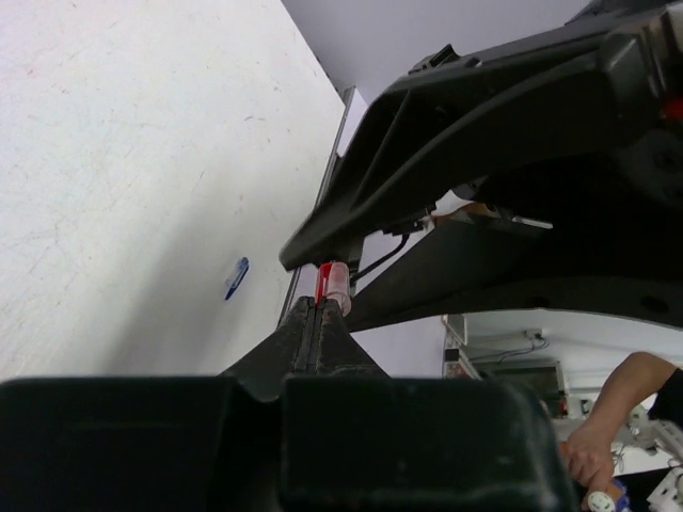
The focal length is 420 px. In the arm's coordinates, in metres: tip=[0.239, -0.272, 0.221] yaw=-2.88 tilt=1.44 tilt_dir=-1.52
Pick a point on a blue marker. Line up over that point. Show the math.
Blue marker: pixel (238, 274)
Going straight down, the gripper lands at: (40, 366)
Offset right in the picture ≈ 0.151 m
Offset up in the picture ≈ 0.114 m
Picture right, in the arm's axes = (cos(yaw), sin(yaw)) = (cos(-2.88), sin(-2.88)) = (-0.966, -0.259)
Picture up, in the arm's axes = (-sin(yaw), cos(yaw)) = (0.259, -0.966)
Move = offset right · picture right + offset up · picture up = 0.151 · (-0.966, -0.259) + 0.114 · (0.259, -0.966) = (-0.116, -0.149) m
Target = tip + move = (0.239, -0.272) + (-0.116, -0.149) = (0.123, -0.421) m
Length of the move = √((-0.116)² + (-0.149)²) = 0.189 m
Lined up before moving (within 0.02 m)? 0.189 ≥ 0.02, so no
